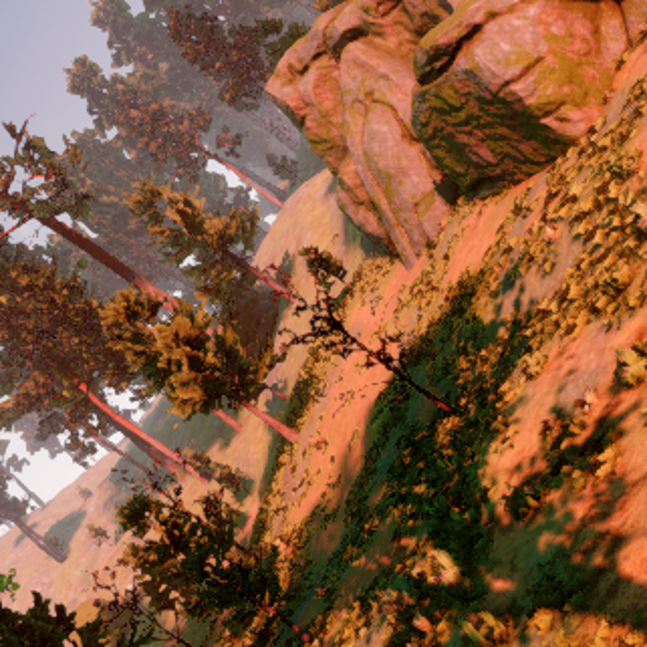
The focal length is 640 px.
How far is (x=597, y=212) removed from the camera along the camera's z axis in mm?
13718

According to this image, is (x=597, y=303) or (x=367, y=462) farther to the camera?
(x=367, y=462)

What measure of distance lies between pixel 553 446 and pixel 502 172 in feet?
40.3

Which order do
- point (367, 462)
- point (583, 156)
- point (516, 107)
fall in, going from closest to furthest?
point (583, 156)
point (516, 107)
point (367, 462)

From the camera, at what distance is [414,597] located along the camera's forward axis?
38.5 ft

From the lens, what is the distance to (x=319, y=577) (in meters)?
18.9

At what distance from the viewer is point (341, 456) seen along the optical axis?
83.5 ft

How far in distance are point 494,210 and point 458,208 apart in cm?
278

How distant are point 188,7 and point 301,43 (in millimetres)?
37070

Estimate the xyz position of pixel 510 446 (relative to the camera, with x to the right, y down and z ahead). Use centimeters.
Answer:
(332, 221, 1204)

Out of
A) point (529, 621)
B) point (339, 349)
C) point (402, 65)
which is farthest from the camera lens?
point (339, 349)

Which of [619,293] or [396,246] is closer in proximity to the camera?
[619,293]

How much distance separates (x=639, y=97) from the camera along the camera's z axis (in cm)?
1497

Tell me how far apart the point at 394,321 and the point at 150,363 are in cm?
1261

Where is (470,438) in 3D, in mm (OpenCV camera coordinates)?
(2964, 2353, 13671)

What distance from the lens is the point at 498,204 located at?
2158cm

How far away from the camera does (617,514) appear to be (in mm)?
8187

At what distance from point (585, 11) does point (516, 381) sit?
1111cm

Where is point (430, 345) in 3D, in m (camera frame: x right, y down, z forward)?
(3.07, 0.63, 19.43)

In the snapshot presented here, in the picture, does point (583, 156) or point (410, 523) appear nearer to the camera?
point (410, 523)

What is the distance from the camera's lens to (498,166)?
2081 centimetres

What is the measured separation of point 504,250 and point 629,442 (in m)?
9.19

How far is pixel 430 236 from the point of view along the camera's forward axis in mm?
25842
